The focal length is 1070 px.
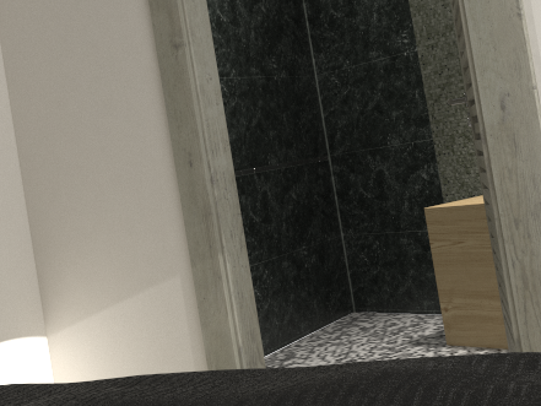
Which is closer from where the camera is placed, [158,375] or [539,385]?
[539,385]

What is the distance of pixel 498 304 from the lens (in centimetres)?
531

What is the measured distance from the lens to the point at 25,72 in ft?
14.9

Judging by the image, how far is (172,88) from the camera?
4008 millimetres

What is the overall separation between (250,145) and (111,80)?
2.22 metres

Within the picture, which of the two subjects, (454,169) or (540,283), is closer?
(540,283)

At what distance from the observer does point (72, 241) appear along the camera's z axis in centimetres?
449

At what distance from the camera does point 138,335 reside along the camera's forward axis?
432cm

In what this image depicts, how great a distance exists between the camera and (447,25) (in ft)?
20.2

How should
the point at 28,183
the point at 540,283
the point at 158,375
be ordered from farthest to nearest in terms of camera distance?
the point at 28,183 > the point at 540,283 > the point at 158,375

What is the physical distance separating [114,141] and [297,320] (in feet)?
8.74

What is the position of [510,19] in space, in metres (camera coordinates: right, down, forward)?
(0.71, -0.54, 3.12)

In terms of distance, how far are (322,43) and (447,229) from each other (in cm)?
211

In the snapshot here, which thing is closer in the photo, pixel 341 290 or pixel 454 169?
pixel 454 169

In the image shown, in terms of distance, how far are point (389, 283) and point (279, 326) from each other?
942 mm

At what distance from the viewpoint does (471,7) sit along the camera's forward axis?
3.20m

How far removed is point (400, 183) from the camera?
673cm

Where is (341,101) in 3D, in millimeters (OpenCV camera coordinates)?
(474, -678, 7081)

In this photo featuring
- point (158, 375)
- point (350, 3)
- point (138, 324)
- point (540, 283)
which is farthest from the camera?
point (350, 3)

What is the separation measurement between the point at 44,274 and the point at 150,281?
0.63m

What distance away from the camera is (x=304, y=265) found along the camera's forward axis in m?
6.79

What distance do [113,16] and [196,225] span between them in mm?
890

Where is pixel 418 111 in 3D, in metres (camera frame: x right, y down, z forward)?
(0.91, -0.56, 6.48)
